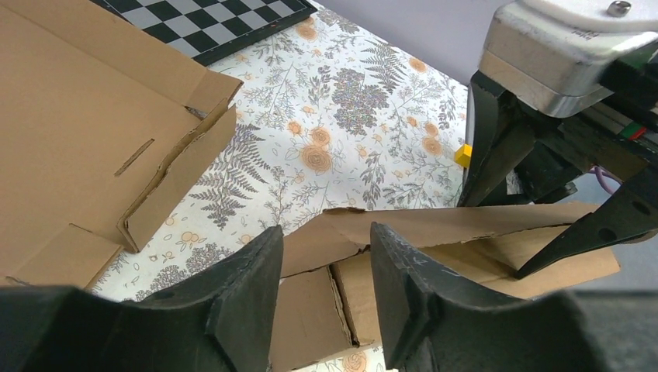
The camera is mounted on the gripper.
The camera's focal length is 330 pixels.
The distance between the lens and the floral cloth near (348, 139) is 50.0 centimetres.
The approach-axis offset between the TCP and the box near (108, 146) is 18.1 centimetres.
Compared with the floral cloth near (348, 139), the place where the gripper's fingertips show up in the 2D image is lower.
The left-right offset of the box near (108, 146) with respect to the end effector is 23.7 centimetres left.
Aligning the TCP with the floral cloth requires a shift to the right.
